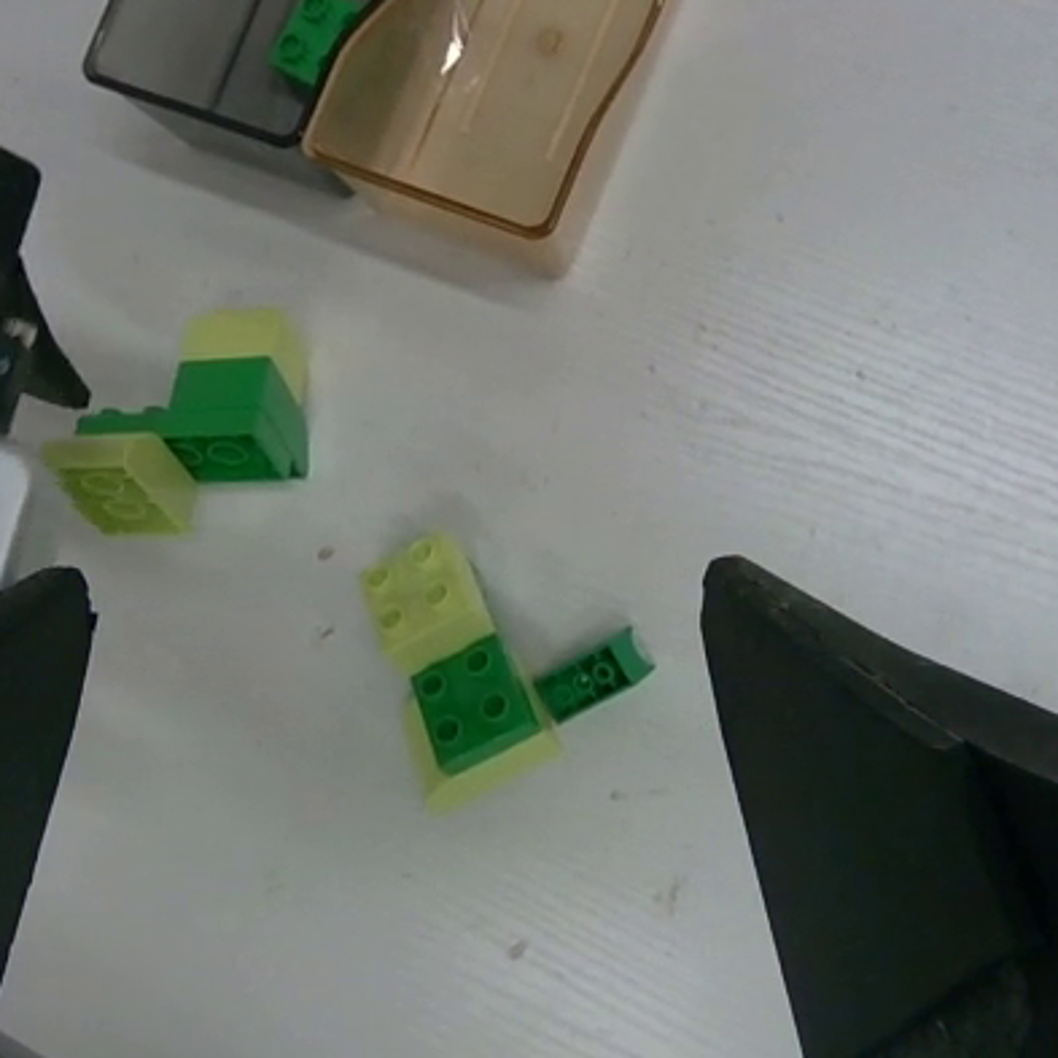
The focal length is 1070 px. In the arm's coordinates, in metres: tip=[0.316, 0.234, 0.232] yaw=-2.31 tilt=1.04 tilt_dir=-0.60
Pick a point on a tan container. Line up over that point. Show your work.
Tan container: at (475, 103)
Spot straight below the gripper: (563, 595)
Gap right in the image ≈ -0.025 m
Gap up in the image ≈ 0.170 m
Image right, in the arm's axes = (cos(yaw), sin(yaw)) = (cos(-2.31), sin(-2.31)) = (-0.674, -0.739)
Image up, in the arm's axes = (-sin(yaw), cos(yaw)) = (0.739, -0.674)
Move = gap right × image right + gap up × image up = -0.025 × (-0.674, -0.739) + 0.170 × (0.739, -0.674) = (0.142, -0.096) m
Goal = tip + move = (0.316, 0.234) + (0.142, -0.096) = (0.458, 0.138) m
Distance to move = √(0.142² + (-0.096)²) = 0.171 m
Lined up before moving (within 0.02 m)? 0.171 ≥ 0.02, so no
